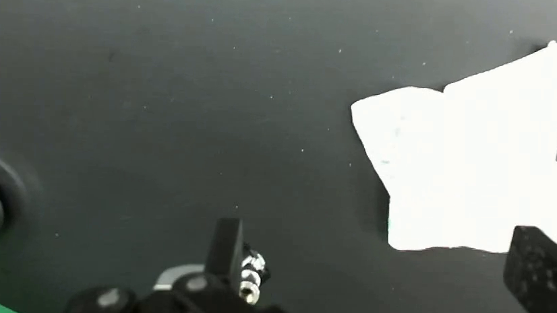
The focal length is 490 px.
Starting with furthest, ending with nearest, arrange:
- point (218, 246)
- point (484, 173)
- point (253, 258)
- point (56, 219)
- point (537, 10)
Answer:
point (56, 219) → point (484, 173) → point (537, 10) → point (253, 258) → point (218, 246)

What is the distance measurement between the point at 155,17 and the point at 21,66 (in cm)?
14.3

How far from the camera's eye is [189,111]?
46.0 cm

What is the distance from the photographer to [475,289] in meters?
0.473

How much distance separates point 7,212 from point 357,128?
0.379 m

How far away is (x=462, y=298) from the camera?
0.478 metres

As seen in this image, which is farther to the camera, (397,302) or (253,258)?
(397,302)

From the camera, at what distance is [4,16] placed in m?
0.460

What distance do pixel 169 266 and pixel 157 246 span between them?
0.027 m

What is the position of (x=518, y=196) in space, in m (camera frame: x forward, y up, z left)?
(0.432, -0.036, -0.211)

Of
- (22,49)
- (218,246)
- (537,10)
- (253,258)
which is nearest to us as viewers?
(218,246)

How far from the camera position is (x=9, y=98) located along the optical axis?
48.6 centimetres

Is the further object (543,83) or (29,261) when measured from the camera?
(29,261)

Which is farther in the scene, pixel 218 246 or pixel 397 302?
pixel 397 302

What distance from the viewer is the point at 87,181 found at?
50.2 centimetres

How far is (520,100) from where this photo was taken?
40.7cm

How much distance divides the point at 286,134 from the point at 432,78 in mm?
135

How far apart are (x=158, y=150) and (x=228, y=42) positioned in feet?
0.413

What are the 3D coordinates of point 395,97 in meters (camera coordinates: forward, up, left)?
(0.419, 0.050, -0.099)

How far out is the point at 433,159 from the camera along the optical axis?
432mm

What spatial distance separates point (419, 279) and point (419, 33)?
23.3 cm

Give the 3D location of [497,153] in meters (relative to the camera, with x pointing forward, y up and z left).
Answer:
(0.424, 0.003, -0.188)

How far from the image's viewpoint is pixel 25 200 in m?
0.521
